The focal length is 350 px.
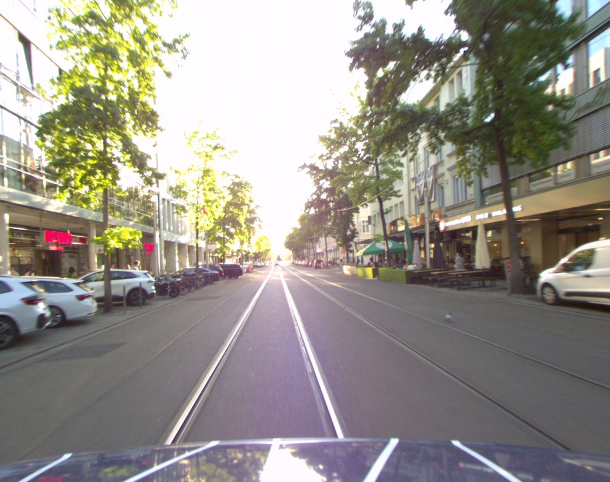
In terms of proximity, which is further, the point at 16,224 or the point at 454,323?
the point at 16,224

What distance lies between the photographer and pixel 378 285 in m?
20.4

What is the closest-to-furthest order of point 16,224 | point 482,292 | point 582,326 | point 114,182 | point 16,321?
point 16,321 < point 582,326 < point 114,182 < point 482,292 < point 16,224

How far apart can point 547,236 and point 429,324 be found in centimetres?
1302

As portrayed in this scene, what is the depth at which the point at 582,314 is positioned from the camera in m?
9.41

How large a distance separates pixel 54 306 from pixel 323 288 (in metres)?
13.4

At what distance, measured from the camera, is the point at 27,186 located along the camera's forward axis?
13638 millimetres

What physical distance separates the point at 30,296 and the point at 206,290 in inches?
638

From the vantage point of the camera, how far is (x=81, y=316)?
9.44 meters

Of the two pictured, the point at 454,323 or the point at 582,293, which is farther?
the point at 582,293

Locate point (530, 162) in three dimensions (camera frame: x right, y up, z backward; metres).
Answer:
(7.60, 2.63, -12.84)

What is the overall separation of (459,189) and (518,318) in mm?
18788

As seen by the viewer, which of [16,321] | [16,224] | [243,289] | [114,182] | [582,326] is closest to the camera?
[16,321]

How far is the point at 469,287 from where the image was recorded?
56.8 ft

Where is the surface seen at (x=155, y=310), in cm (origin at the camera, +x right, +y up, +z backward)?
(-616, -285, -1354)

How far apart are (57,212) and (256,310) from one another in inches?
413

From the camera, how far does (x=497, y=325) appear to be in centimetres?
825

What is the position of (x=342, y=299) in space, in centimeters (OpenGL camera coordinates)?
(146, -242, -1425)

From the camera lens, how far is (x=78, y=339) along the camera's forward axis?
27.4 ft

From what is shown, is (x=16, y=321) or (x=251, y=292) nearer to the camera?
(x=16, y=321)

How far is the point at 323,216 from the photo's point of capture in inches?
1819

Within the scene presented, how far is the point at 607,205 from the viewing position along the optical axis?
12496 millimetres

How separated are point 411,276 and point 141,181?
15492mm
